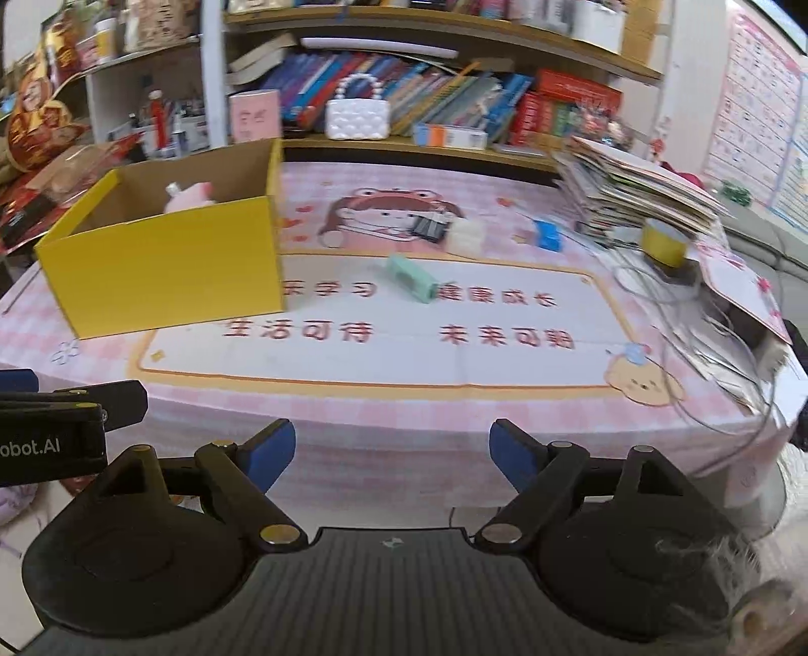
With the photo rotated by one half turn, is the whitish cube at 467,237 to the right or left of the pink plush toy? left
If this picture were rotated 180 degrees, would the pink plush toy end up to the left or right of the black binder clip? right
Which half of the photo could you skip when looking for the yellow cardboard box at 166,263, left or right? right
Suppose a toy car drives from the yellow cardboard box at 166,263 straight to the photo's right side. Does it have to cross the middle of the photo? yes
